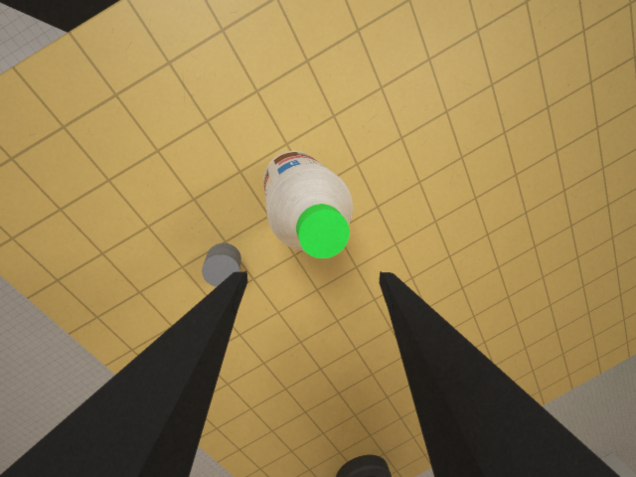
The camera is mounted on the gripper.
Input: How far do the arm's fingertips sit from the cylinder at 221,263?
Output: 7.7 inches
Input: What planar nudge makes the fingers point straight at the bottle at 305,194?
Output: 0.2 inches left / 0.8 inches up
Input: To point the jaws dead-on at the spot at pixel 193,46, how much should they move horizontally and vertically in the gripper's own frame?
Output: 4.2 inches left / 4.6 inches up
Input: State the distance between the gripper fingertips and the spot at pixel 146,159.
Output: 9.5 inches
